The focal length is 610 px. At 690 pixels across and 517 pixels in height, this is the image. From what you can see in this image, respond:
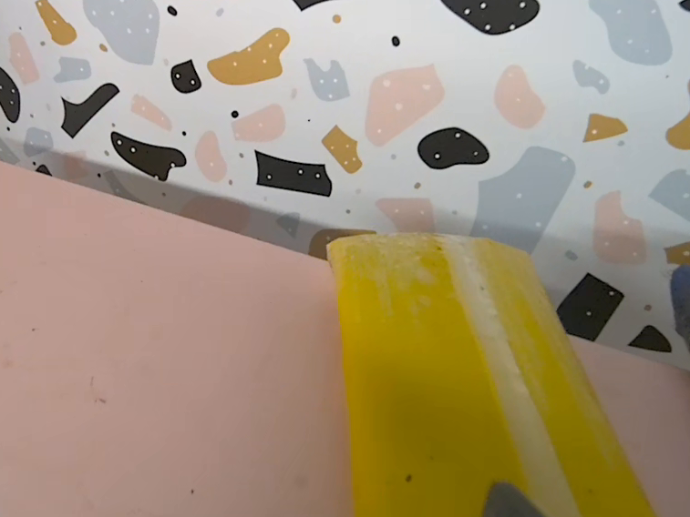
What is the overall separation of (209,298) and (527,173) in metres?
0.203

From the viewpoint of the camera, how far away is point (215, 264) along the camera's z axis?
281mm

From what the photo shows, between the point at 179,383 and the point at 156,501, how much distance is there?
0.143 feet

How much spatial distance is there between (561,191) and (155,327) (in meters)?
0.242

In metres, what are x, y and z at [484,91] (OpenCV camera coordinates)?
(0.075, -0.089, 0.351)

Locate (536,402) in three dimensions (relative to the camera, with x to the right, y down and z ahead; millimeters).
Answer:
(54, 38, 203)

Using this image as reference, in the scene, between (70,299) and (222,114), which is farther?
(222,114)

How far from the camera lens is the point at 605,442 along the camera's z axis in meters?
0.200

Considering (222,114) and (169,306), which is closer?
(169,306)

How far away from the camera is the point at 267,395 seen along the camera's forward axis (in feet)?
0.752

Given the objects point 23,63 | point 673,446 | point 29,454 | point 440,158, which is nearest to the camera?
point 29,454

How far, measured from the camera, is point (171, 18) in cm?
36.6

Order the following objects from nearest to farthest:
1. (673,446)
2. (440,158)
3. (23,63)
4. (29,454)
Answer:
(29,454)
(673,446)
(440,158)
(23,63)

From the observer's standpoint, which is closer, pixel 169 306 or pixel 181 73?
pixel 169 306

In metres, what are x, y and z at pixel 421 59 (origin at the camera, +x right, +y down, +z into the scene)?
(0.041, -0.107, 0.349)

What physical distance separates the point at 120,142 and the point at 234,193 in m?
0.093

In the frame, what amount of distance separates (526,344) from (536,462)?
1.70 inches

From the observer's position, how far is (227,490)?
199 mm

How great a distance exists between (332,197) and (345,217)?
0.052 ft

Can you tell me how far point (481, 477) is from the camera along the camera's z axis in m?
0.184

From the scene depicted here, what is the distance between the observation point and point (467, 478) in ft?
0.602

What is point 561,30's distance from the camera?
1.073ft

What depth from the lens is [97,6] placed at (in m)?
0.370
